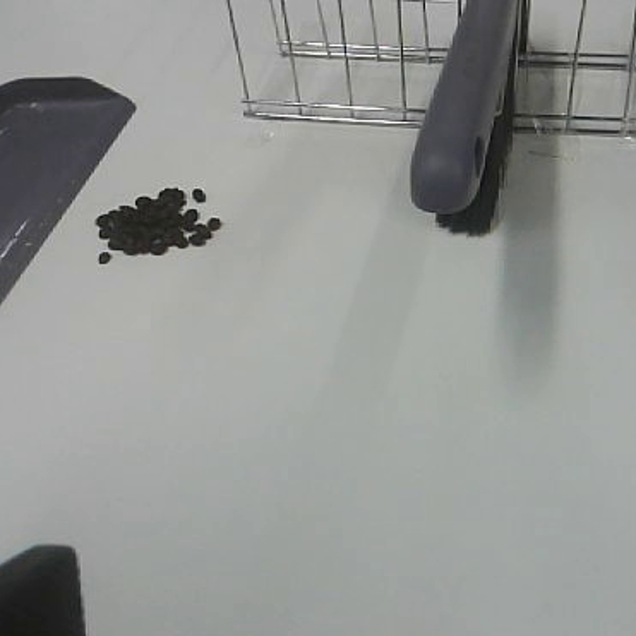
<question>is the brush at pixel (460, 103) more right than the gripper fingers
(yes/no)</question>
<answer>yes</answer>
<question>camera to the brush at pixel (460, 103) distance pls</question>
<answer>35.0 cm</answer>
